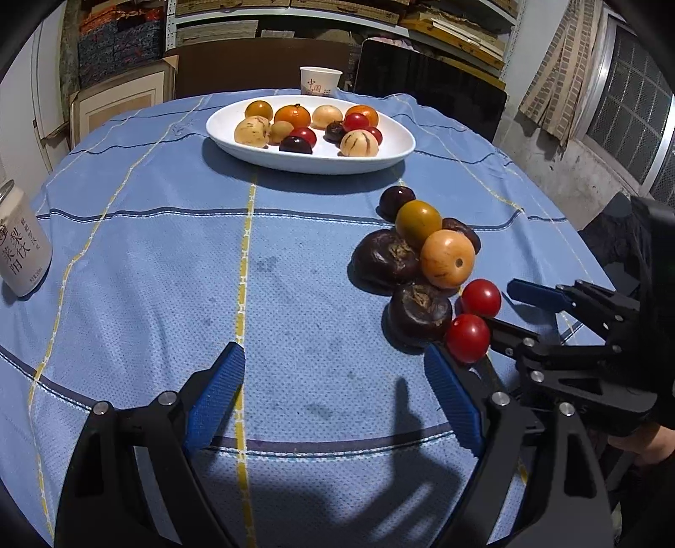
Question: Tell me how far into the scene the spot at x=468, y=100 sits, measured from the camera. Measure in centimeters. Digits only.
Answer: 109.8

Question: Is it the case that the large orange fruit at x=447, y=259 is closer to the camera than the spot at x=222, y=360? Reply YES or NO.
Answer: NO

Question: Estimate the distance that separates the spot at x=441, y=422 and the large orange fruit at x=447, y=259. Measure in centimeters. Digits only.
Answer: 10.2

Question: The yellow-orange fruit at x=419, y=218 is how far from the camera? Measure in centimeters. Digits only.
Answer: 18.0

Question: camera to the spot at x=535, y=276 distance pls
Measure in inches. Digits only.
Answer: 7.7

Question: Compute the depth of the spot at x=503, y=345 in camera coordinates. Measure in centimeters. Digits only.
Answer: 12.4

